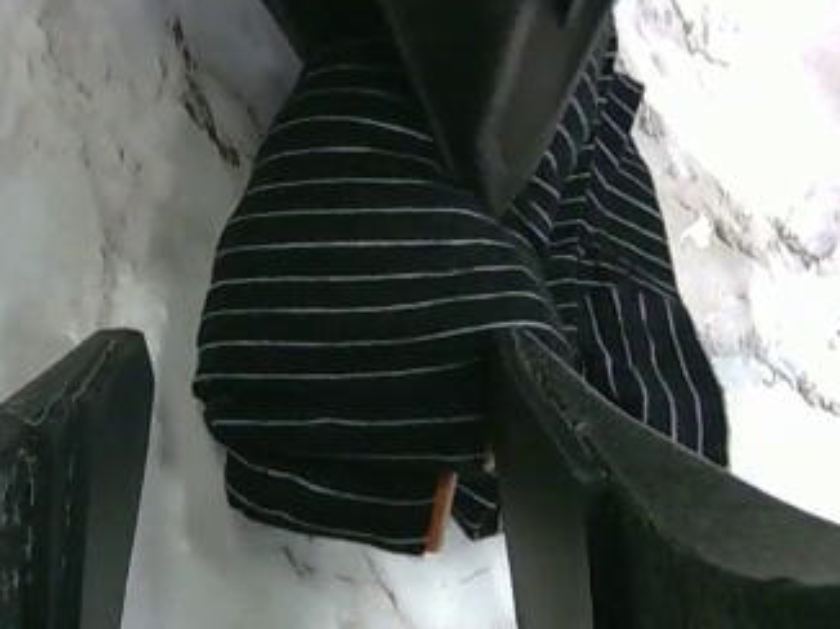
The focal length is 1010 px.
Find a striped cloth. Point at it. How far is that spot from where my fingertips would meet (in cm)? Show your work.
Where the fingertips would meet: at (318, 356), depth ~ 14.9 cm
Striped cloth: at (364, 287), depth ~ 15.1 cm
Ahead = object depth - fingertip depth = 15.1 - 14.9 = 0.2 cm
Right of the fingertips ~ 0.7 cm
Down from the fingertips ~ -1.0 cm
Straight-line distance = sqrt(ahead**2 + right**2 + down**2) = sqrt(0.2**2 + 0.7**2 + (-1.0)**2) = 1.2 cm
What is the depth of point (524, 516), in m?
0.118
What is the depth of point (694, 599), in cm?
5.8
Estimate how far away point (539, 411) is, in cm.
10.8
